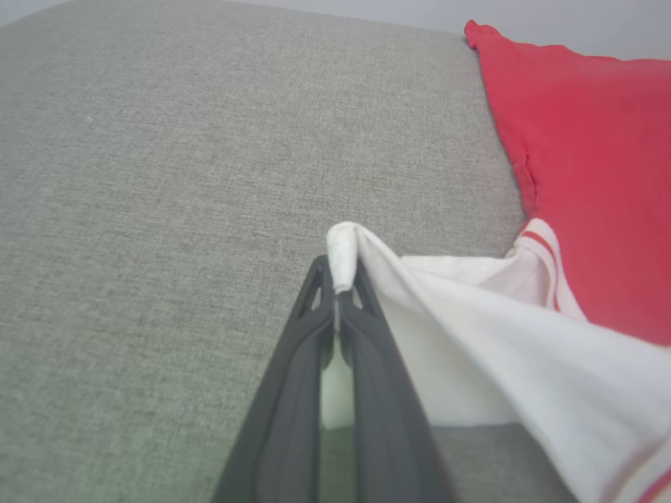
The depth of the point at <140, 172> is 15.7 cm.
The point at <51, 325> and the point at <26, 366> are 1.4 cm apart.
The depth of the point at <26, 366> is 11.0 cm.
Between the point at <153, 177> and the point at <51, 325>, the one that lies farther from the camera is the point at <153, 177>.
The point at <17, 333> lies at roughly 11.5 cm from the camera.
Seen from the camera, the point at <5, 154> lies at a depth of 16.1 cm.
From the viewpoint of this photo, the point at <16, 121> is 17.7 cm away.
The point at <153, 177> lies at a distance from the point at <16, 121> of about 9.8 cm.
